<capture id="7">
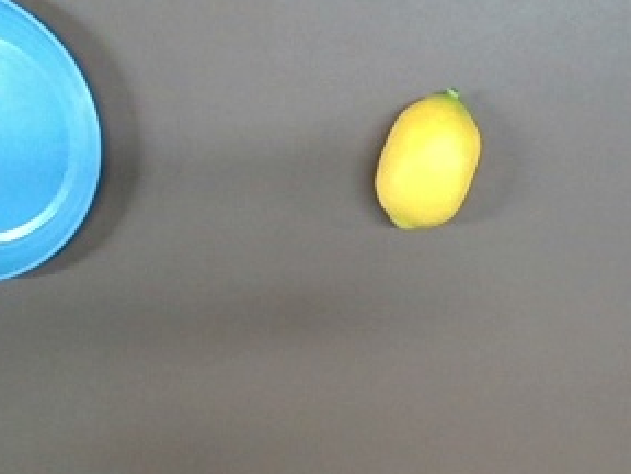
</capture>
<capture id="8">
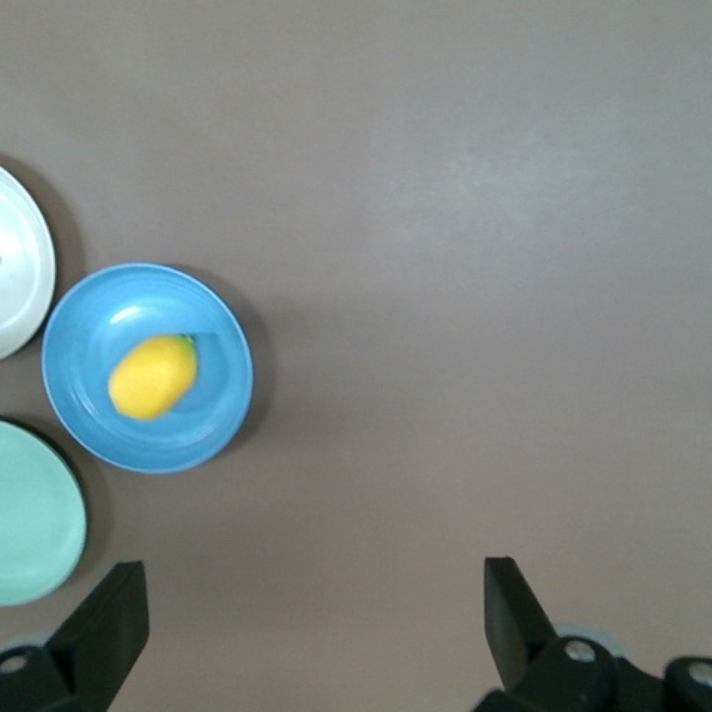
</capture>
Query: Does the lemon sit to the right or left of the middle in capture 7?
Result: right
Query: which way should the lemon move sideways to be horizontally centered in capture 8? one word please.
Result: right
